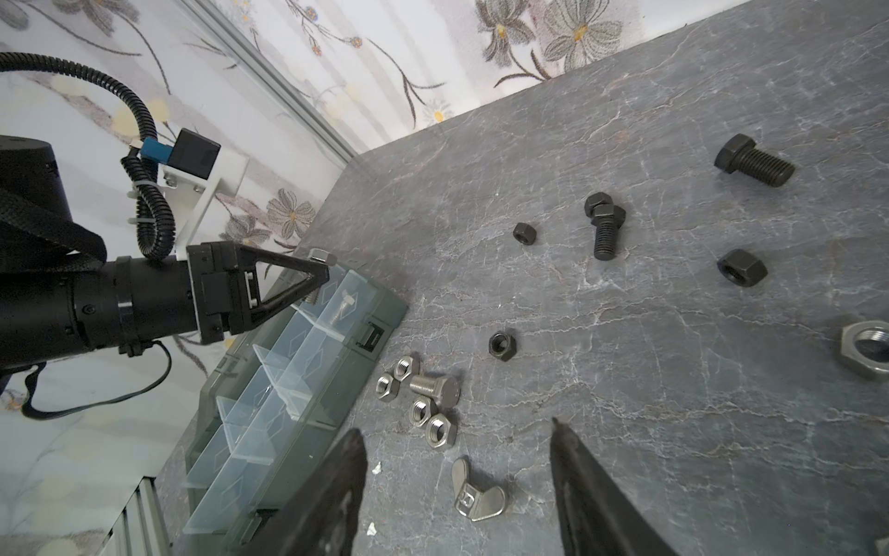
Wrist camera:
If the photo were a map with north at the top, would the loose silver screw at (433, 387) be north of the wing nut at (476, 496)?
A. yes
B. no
A. yes
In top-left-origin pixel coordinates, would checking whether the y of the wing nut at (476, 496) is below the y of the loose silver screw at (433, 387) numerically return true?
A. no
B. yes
A. no
